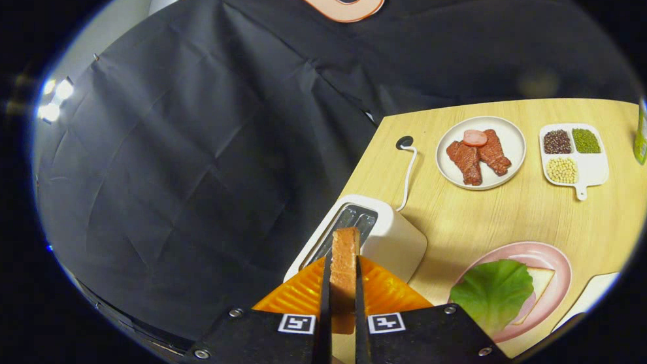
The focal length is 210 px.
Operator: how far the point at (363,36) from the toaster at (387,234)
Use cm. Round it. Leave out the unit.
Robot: 76
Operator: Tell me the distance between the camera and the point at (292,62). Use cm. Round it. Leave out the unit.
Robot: 83
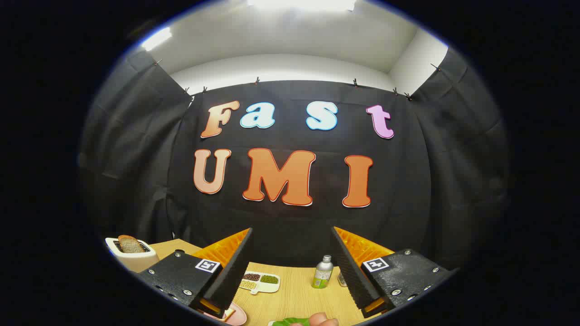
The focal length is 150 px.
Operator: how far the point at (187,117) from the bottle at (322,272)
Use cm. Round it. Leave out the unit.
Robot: 152
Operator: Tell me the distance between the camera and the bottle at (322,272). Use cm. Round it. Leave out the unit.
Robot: 36
